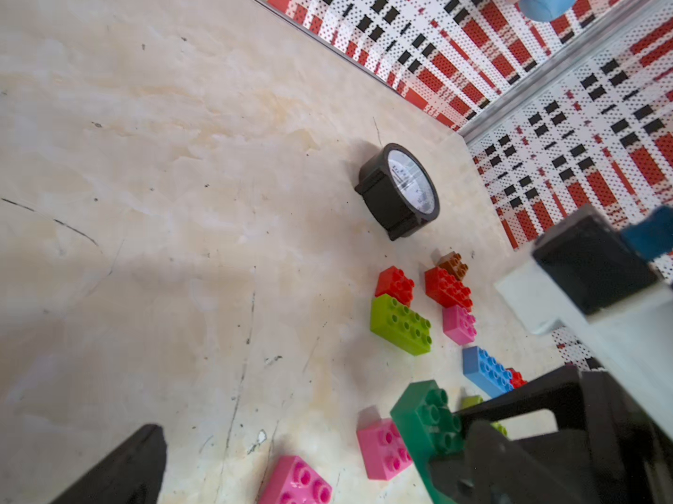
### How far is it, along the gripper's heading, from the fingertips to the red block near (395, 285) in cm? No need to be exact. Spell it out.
twenty-one centimetres

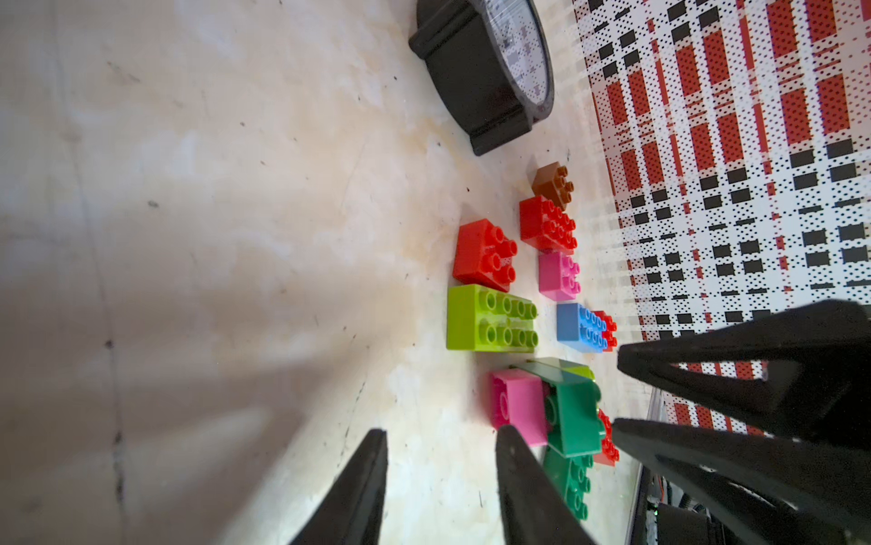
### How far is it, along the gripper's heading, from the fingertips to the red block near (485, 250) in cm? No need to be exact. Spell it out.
nine centimetres

